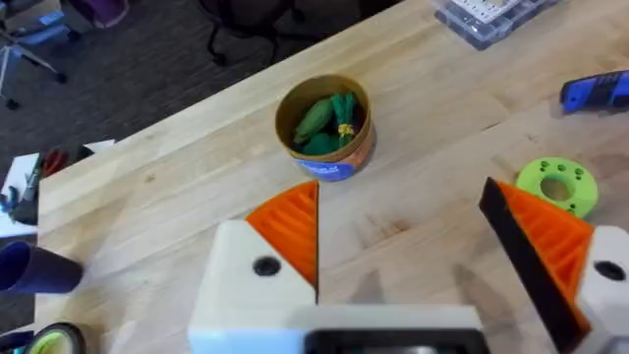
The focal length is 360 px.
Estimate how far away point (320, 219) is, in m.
0.536
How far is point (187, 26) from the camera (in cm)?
234.2
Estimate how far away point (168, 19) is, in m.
2.428
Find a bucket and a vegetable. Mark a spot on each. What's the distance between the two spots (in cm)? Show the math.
Bucket: at (329, 147), depth: about 51.9 cm
Vegetable: at (322, 116), depth: about 53.1 cm
Gap in the image plane: about 4.9 cm
Depth gap = 53.1 - 51.9 = 1.2 cm
Distance = sqrt(gap in the image plane^2 + depth gap^2) = sqrt(4.9^2 + 1.2^2) = 5.0 cm
